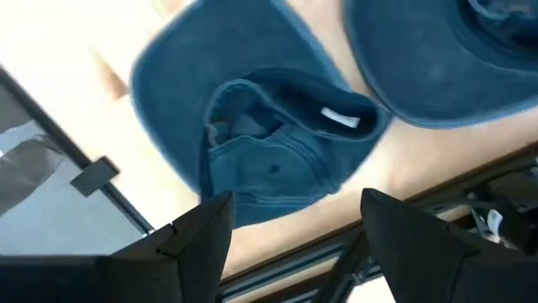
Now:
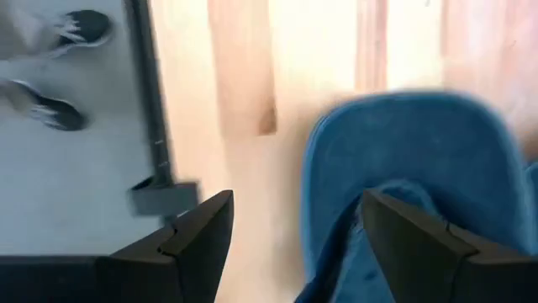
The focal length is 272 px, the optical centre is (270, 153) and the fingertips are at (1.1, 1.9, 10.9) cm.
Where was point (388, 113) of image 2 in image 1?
[194, 25]
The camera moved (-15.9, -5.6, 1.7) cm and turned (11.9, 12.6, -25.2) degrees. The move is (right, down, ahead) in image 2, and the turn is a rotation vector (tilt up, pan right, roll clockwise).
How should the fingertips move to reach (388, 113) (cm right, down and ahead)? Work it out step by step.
Same point in image 1: (194, 25)
Lens distortion: small
With the camera's turn undone = (194, 25) rotated by (-11.9, -12.6, 25.2) degrees = (187, 50)
Parallax in x = 187 − 388 = -201 px
Pixels from centre = 187 − 270 = -83 px
Depth = (focal length × move right − pixels from centre × move ahead) / parallax = (272 × (-15.9) − (-83) × 1.7) / (-201) = (-4324.8 − (-141.1)) / (-201) = -4183.7 / (-201) = 20.8 cm
Right of the camera = (x − centre x) × depth / focal length = (388 − 270) × 20.8 / 272 = 9.0 cm
Down from the camera = (y − centre y) × depth / focal length = (113 − 153) × 20.8 / 272 = -3.1 cm
From the fingertips = (right, down, depth) − fingertips = (9.0, -3.1, 20.8) − (1.1, 1.9, 10.9) = (7.9, -5.0, 9.9) cm
Between the fingers? no
